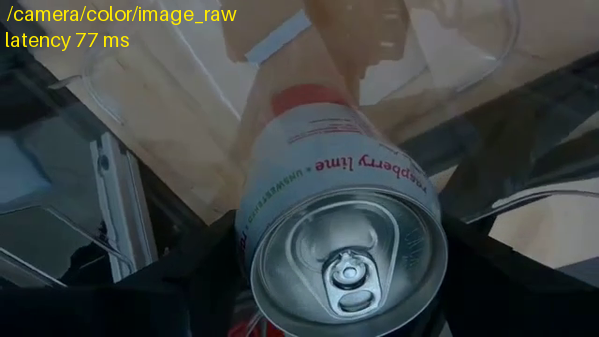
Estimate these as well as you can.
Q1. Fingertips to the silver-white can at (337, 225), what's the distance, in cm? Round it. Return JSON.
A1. {"result_cm": 3}

